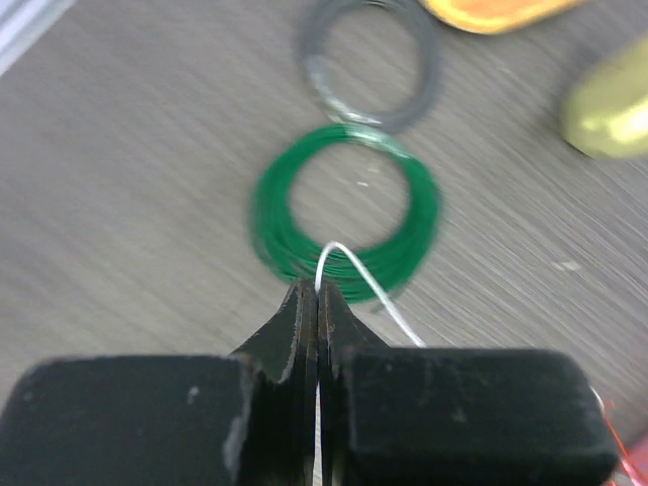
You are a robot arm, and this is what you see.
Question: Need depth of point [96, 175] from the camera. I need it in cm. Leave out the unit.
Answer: 27.3

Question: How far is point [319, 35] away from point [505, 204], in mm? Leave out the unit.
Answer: 201

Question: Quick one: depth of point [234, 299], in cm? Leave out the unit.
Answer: 28.4

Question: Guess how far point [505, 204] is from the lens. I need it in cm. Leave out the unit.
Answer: 32.6

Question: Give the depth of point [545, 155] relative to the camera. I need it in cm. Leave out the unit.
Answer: 33.6

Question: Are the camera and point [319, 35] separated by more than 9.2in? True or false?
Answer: True

